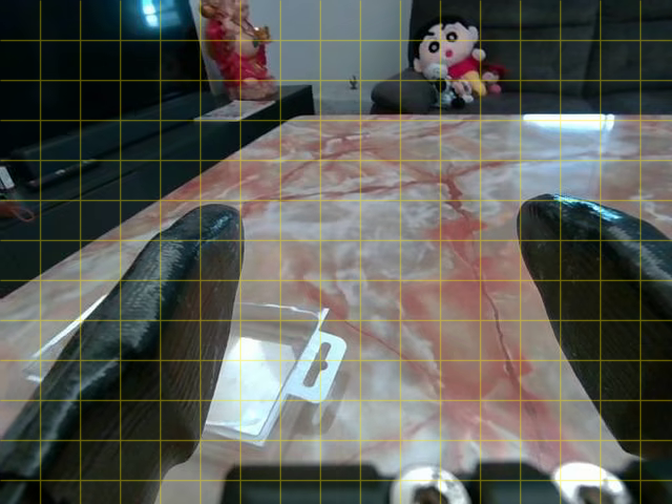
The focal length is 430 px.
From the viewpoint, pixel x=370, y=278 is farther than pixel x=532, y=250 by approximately 24.8 cm.
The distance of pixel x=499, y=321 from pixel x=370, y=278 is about 10.3 cm.
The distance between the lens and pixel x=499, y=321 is 28.7 cm.
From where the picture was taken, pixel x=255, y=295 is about 34.0 cm away.
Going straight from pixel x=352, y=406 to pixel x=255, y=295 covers 13.3 cm.
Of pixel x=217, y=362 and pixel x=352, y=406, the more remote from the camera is pixel x=352, y=406.
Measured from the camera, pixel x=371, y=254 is 37.5 cm away.
